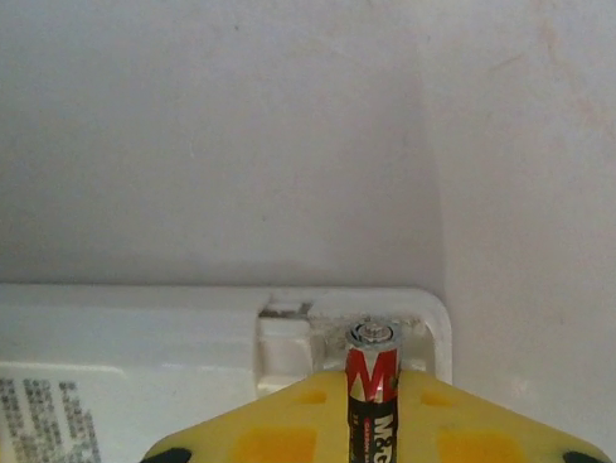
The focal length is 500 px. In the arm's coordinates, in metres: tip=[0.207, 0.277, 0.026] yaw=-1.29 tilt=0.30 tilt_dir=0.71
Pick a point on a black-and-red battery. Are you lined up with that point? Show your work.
Black-and-red battery: pixel (373, 447)
Spot straight below the gripper: (376, 396)
Error right in the image ≈ 0.000 m
Error up in the image ≈ -0.002 m
Image right, in the arm's axes = (cos(yaw), sin(yaw)) = (cos(-1.29), sin(-1.29)) = (0.277, -0.961)
Image up, in the arm's axes = (-sin(yaw), cos(yaw)) = (0.961, 0.277)
Move = error right * image right + error up * image up = 0.000 * (0.277, -0.961) + (-0.002) * (0.961, 0.277) = (-0.002, -0.001) m
New position = tip + move = (0.207, 0.277) + (-0.002, -0.001) = (0.205, 0.276) m
Length of the move = sqrt((-0.002)^2 + (-0.001)^2) = 0.002 m
Lined up (within 0.02 m)? 0.002 < 0.02, so yes
